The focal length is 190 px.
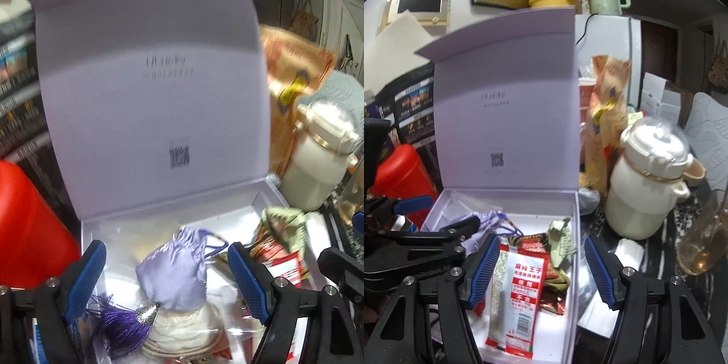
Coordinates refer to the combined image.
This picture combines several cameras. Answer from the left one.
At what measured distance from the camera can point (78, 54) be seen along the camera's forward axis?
10.1 centimetres

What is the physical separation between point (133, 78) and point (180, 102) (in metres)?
0.040

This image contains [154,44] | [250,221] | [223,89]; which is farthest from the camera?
[250,221]

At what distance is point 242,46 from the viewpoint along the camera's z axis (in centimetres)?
13.3

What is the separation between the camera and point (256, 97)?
0.155 m

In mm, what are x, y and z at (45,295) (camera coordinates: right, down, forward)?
(-55, 47, 53)

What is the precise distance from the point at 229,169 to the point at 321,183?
112 millimetres

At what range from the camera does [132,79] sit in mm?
121

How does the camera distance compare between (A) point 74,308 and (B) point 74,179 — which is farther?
(B) point 74,179

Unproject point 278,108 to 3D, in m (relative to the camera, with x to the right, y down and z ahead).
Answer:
(0.100, -0.076, 0.169)

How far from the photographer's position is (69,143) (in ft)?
0.408

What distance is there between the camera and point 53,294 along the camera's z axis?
0.055 meters

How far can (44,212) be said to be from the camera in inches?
5.21

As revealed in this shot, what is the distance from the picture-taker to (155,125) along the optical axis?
14.0 centimetres

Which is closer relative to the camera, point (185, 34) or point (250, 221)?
point (185, 34)

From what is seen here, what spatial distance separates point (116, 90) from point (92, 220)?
111 millimetres

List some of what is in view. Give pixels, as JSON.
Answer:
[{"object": "purple pouch", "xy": [174, 277]}]
